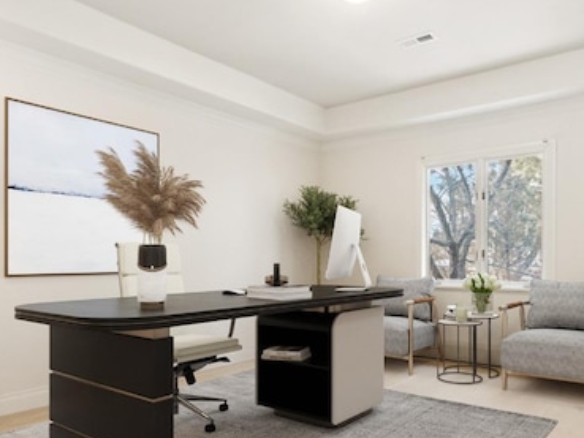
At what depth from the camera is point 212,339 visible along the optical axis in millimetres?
3202

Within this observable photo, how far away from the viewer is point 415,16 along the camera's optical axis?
3.78 meters

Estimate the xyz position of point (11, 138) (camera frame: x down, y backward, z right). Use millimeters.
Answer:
(-542, -3545, -1921)

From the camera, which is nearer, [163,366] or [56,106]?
[163,366]

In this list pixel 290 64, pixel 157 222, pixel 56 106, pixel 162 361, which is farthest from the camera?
pixel 290 64

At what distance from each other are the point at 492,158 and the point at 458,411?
283cm

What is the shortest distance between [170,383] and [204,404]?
1845 mm

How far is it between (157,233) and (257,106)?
10.4 feet

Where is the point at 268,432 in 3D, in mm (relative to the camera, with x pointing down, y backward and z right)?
(1293, -2915, -143)

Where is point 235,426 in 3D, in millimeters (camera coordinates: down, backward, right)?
(1297, -3020, -355)

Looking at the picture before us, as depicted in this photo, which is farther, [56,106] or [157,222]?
[56,106]

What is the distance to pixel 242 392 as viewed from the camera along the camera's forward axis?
12.5 ft

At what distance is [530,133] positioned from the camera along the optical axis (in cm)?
487

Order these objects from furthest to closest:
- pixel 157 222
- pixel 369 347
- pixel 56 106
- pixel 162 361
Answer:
1. pixel 56 106
2. pixel 369 347
3. pixel 157 222
4. pixel 162 361

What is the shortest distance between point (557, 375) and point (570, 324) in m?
0.61

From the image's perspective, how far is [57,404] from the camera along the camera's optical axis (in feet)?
7.23

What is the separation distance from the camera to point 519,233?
16.1 ft

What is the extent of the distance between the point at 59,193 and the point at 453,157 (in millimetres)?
3827

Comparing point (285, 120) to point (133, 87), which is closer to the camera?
point (133, 87)

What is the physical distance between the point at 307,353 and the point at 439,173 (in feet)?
10.6

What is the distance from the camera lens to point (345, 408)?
296 centimetres

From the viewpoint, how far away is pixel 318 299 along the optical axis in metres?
2.69

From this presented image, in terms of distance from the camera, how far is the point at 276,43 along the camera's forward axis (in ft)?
14.1
